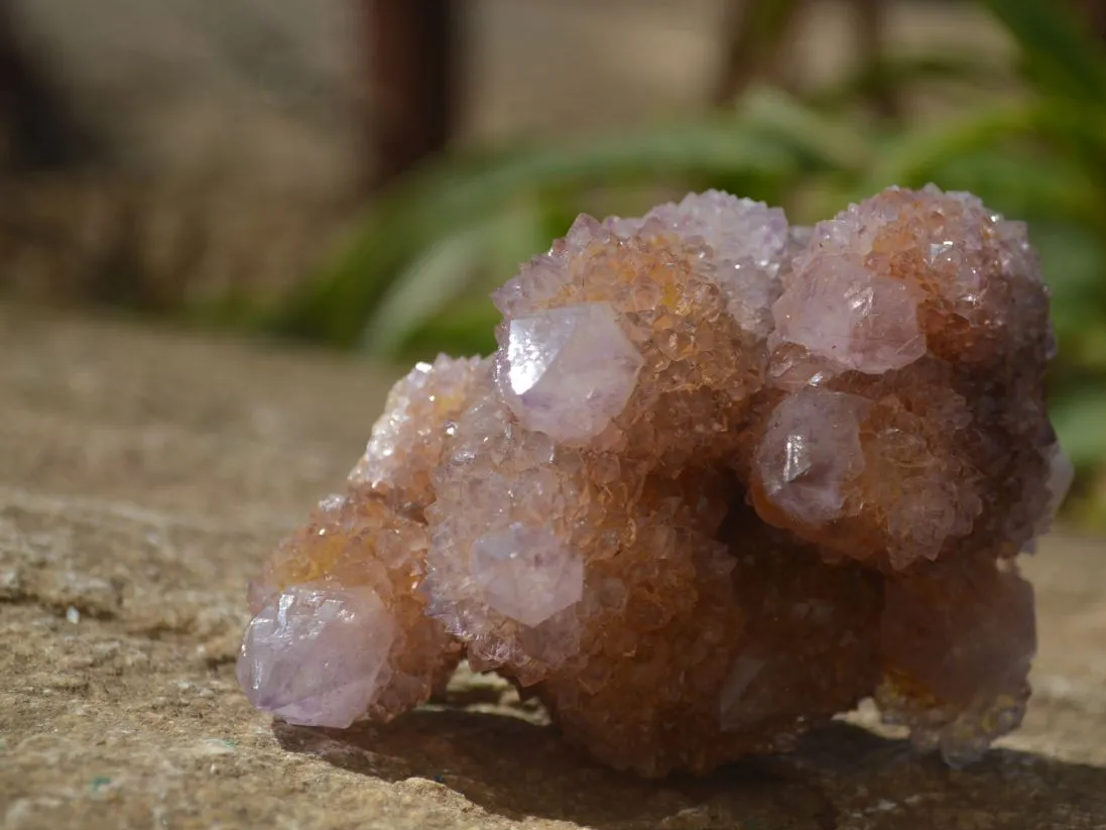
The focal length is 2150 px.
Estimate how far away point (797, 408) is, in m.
0.21
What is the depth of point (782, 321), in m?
0.21
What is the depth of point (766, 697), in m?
0.22
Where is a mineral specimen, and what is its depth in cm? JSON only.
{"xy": [700, 489], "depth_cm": 21.3}
